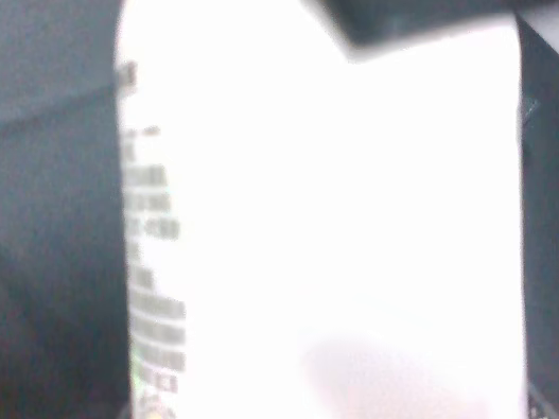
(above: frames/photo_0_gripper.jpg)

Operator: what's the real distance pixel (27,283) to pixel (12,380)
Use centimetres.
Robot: 4.3
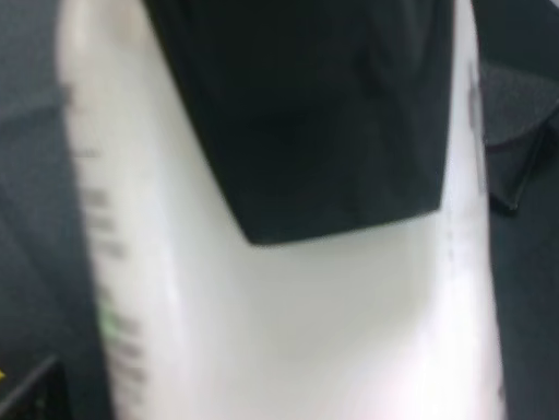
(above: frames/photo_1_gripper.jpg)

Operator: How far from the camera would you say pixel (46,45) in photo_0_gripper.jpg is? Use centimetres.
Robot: 35.9
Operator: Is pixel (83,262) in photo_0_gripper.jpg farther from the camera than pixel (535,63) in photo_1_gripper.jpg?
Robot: No.
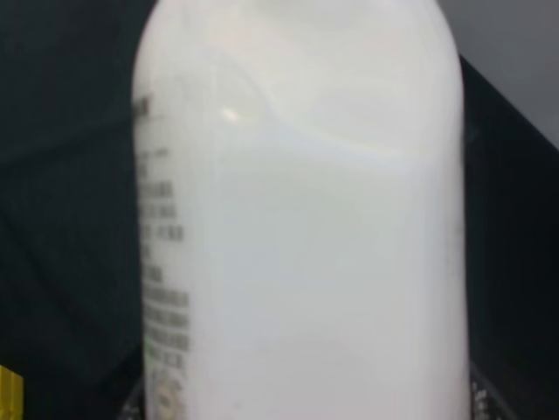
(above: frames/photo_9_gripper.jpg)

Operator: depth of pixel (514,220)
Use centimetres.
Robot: 38.5
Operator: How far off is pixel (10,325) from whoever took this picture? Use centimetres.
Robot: 28.2
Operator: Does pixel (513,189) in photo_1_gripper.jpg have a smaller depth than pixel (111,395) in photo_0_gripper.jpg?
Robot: No.
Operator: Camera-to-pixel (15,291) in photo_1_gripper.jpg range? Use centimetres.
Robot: 29.9
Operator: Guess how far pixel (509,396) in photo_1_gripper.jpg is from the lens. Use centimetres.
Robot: 31.4
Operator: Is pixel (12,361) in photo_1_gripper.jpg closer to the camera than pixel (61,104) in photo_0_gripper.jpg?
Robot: Yes.
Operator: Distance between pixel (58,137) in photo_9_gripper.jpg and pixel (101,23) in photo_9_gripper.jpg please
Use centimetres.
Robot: 10.2
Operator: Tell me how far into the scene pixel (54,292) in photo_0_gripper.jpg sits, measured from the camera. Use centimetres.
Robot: 30.2
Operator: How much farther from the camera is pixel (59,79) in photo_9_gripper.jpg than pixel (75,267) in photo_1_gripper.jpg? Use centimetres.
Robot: 5.0
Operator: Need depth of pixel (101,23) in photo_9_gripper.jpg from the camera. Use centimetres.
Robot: 38.8
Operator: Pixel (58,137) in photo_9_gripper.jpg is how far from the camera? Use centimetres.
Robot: 33.8
